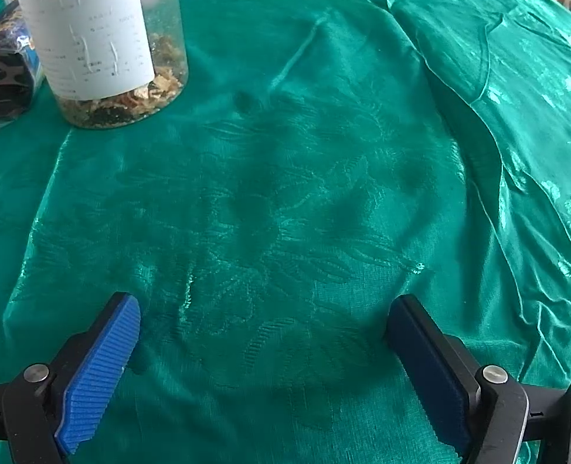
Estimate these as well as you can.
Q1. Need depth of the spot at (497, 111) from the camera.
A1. Approx. 18.5 cm

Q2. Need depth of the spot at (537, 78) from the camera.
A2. Approx. 22.2 cm

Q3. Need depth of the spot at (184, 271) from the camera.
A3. Approx. 12.5 cm

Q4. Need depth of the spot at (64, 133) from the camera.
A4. Approx. 16.4 cm

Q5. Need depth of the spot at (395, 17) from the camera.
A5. Approx. 24.7 cm

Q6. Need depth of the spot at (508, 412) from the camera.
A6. Approx. 5.9 cm

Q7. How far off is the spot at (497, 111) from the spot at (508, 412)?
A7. Approx. 18.7 cm

